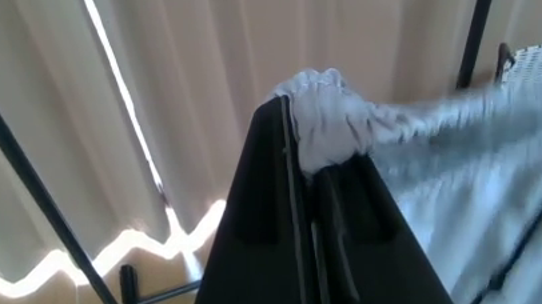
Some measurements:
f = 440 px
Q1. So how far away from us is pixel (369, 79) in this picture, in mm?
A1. ~1028 millimeters.

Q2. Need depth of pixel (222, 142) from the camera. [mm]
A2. ~1022 millimeters.

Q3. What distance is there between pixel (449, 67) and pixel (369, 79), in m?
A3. ~0.229 meters.

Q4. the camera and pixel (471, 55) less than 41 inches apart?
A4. Yes.

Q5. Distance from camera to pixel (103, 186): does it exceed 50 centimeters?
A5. Yes.

